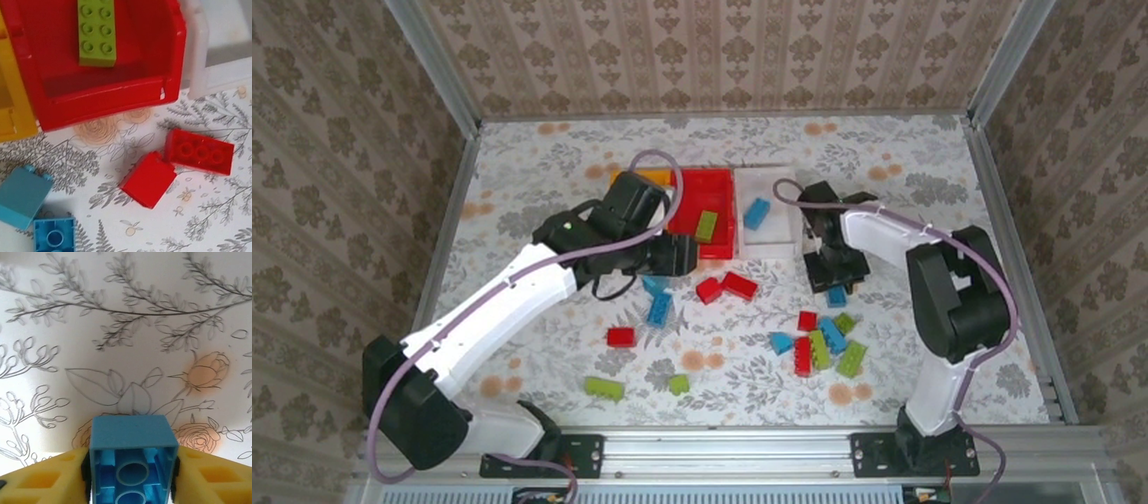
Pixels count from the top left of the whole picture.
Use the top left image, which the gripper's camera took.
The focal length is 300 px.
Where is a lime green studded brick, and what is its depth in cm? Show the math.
Location: (96, 25)
Edges: (78, 27), (115, 26)
Apparent size = sqrt((115 - 78)^2 + (27 - 26)^2) = 37 px
Actual size: about 3.2 cm
Depth = focal length * actual size / apparent size = 300 * 3.2 / 37 = 25.9 cm
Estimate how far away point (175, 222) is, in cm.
29.1
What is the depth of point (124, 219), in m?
0.276
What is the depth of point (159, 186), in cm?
25.6
